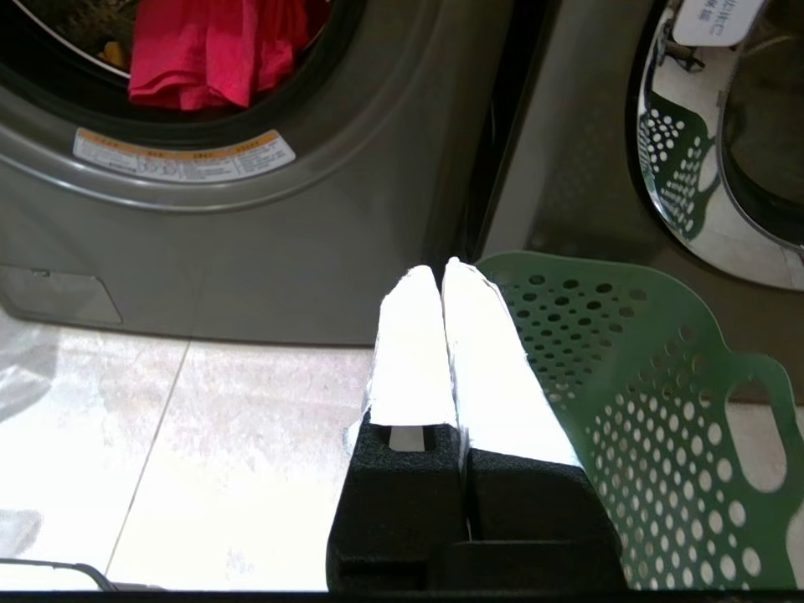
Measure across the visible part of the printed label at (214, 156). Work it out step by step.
Physical size ≈ 24.7 cm
Edge pixels: (74, 155), (295, 157)
Size in pixels = √((295 − 74)² + (157 − 155)²) = 221 px
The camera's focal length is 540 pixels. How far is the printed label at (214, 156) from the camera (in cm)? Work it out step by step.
Distance = focal length × physical size / size in pixels = 540 × 24.7 / 221 = 60.4 cm
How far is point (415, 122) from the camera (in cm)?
52.8
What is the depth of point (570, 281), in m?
0.61
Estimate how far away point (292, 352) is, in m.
0.86
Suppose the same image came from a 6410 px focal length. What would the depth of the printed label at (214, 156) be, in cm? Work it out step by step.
Distance = focal length × physical size / size in pixels = 6410 × 24.7 / 221 = 716.4 cm
